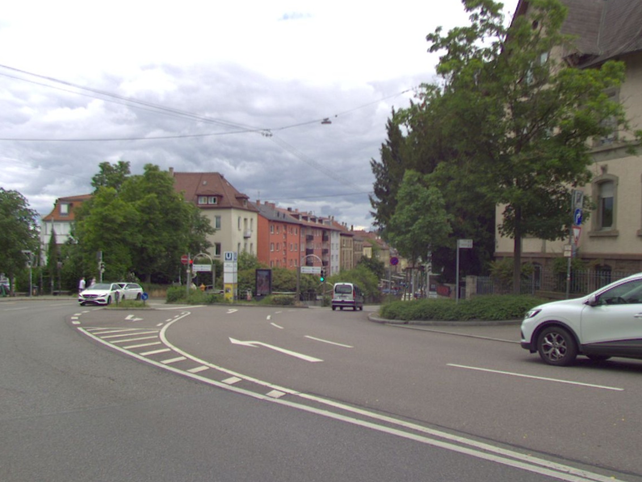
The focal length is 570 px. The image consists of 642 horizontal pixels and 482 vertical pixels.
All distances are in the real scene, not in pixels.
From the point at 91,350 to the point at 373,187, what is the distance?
25139 millimetres

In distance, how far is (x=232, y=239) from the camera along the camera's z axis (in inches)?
3070

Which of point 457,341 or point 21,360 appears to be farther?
point 457,341

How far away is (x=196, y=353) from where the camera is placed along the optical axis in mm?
11612

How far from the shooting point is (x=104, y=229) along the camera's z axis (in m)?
49.8

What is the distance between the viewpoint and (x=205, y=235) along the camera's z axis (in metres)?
64.7

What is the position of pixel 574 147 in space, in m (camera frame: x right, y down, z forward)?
(8.68, -3.10, 19.60)

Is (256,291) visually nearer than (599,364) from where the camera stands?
No

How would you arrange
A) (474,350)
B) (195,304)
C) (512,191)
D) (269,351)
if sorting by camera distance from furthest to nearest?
(195,304), (512,191), (474,350), (269,351)

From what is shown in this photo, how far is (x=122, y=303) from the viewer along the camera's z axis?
31.5m

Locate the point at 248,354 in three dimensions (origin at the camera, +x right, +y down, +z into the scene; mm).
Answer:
(-1506, 2290, 11665)

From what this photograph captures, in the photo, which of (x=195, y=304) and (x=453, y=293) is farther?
(x=195, y=304)

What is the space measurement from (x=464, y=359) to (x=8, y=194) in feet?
161

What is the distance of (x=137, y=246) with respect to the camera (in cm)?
5176

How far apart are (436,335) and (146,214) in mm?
41700

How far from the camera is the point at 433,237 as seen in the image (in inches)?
975

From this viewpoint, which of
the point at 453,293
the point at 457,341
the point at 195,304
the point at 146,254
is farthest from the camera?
the point at 146,254

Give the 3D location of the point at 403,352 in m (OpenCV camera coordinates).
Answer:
(1.79, 2.34, 12.16)

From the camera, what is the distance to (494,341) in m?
15.8

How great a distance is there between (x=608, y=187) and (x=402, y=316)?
10.7 metres

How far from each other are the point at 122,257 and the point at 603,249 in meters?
39.3

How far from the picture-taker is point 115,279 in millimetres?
49969

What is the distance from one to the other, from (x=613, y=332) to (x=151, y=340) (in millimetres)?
10486
